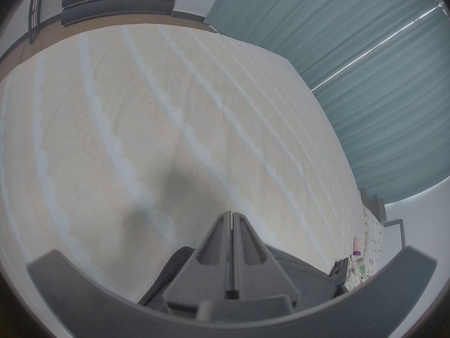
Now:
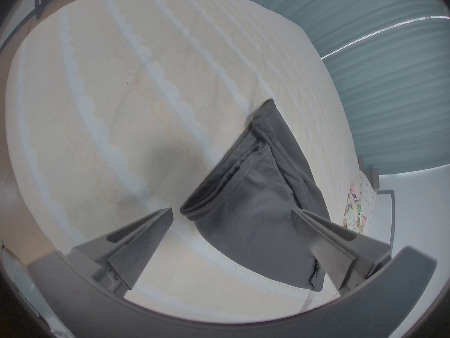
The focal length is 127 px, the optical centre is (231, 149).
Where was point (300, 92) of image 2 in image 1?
[273, 177]
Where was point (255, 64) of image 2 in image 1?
[150, 171]
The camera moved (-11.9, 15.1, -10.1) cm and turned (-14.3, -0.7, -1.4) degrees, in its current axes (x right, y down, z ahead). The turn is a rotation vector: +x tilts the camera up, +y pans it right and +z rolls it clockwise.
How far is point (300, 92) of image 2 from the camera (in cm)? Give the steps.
In image 1: (273, 177)
Lens distortion: too large to triangulate
Estimated depth: about 29.9 cm
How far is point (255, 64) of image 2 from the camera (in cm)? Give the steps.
In image 1: (150, 171)
Lens distortion: too large to triangulate
Estimated depth: about 20.9 cm
